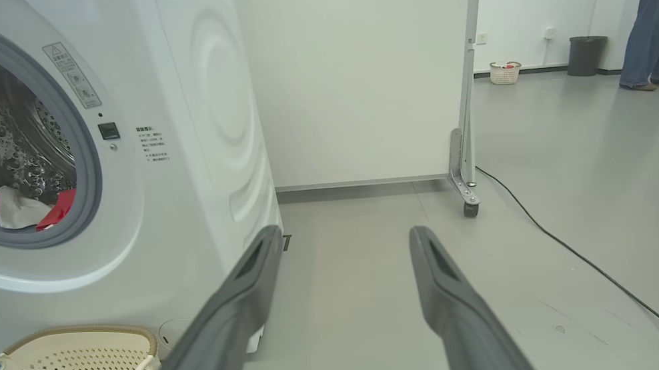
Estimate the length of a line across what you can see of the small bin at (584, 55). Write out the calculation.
Physical size: about 27.0 cm
Edge pixels: (569, 54), (601, 57)
Size in pixels = sqrt((601 - 569)^2 + (57 - 54)^2) = 32 px
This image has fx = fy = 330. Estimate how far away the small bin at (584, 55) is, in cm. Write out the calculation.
Distance from the camera = focal length * physical size / size in pixels = 330 * 27.0 / 32 = 278.4 cm
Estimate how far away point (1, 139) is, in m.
0.554
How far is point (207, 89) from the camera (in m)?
0.544
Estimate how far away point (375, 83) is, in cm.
102.7
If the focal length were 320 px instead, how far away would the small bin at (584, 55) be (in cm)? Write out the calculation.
Distance from the camera = focal length * physical size / size in pixels = 320 * 27.0 / 32 = 270.0 cm
